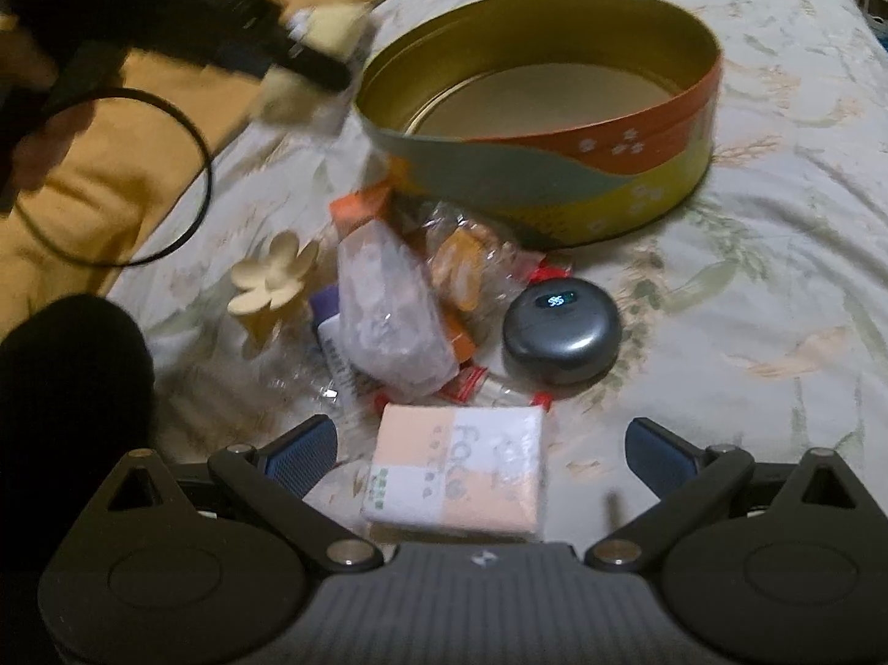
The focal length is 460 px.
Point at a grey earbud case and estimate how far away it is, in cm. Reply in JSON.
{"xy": [561, 331], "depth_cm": 21.2}
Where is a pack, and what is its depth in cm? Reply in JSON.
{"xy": [339, 27], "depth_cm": 18.5}
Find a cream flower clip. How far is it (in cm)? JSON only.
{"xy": [273, 279], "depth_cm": 26.3}
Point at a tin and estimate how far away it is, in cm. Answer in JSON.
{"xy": [552, 183], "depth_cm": 23.0}
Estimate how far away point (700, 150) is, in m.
0.25
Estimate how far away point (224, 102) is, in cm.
42.3
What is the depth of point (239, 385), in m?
0.26
